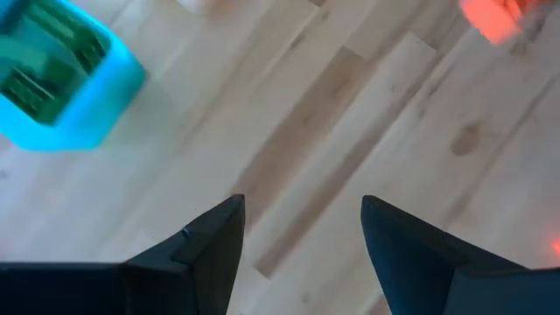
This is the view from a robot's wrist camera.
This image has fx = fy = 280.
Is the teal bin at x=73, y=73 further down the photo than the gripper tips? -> no
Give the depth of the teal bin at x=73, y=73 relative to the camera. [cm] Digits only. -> 31.0
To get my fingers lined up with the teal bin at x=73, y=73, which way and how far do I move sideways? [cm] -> 24.2 left
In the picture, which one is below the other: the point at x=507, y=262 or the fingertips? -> the point at x=507, y=262
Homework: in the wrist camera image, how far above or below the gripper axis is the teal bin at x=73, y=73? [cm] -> 3.9 up
